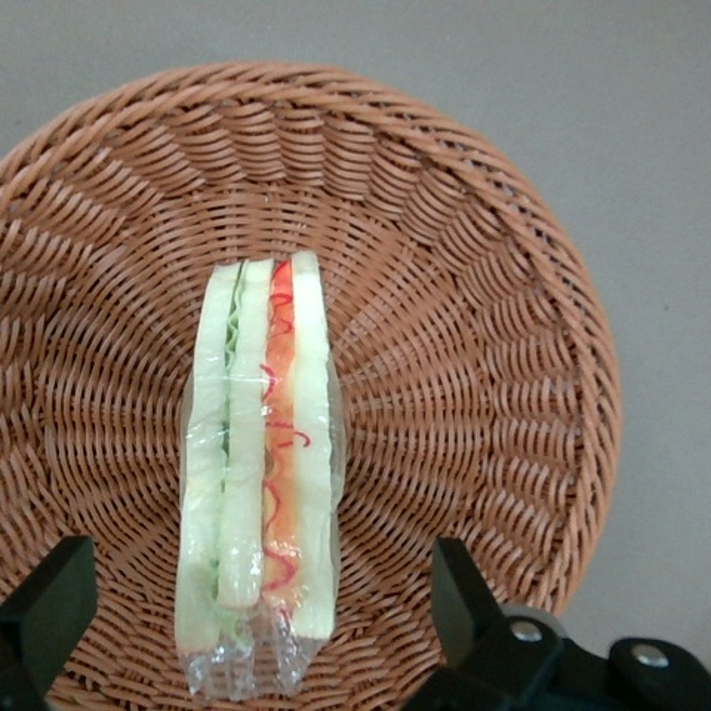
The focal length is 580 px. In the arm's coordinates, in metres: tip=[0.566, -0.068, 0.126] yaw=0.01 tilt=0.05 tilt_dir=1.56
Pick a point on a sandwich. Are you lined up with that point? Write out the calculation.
Sandwich: at (258, 474)
Where the gripper would land: (269, 538)
Error right in the image ≈ -0.004 m
Error up in the image ≈ 0.015 m
Image right, in the arm's axes = (cos(yaw), sin(yaw)) = (cos(0.01), sin(0.01)) = (1.000, 0.010)
Image up, in the arm's axes = (-sin(yaw), cos(yaw)) = (-0.010, 1.000)
Move = error right × image right + error up × image up = -0.004 × (1.000, 0.010) + 0.015 × (-0.010, 1.000) = (-0.004, 0.015) m
Goal = tip + move = (0.566, -0.068) + (-0.004, 0.015) = (0.562, -0.053) m
Length of the move = √((-0.004)² + 0.015²) = 0.016 m
Lined up (within 0.02 m)? 0.016 < 0.02, so yes
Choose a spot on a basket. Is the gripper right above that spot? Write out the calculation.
Basket: at (470, 328)
Where the gripper would land: (269, 538)
Error right in the image ≈ 0.089 m
Error up in the image ≈ 0.054 m
Image right, in the arm's axes = (cos(yaw), sin(yaw)) = (cos(0.01), sin(0.01)) = (1.000, 0.010)
Image up, in the arm's axes = (-sin(yaw), cos(yaw)) = (-0.010, 1.000)
Move = error right × image right + error up × image up = 0.089 × (1.000, 0.010) + 0.054 × (-0.010, 1.000) = (0.088, 0.055) m
Goal = tip + move = (0.566, -0.068) + (0.088, 0.055) = (0.654, -0.013) m
Length of the move = √(0.088² + 0.055²) = 0.104 m
Lined up (within 0.02 m)? 0.104 ≥ 0.02, so no
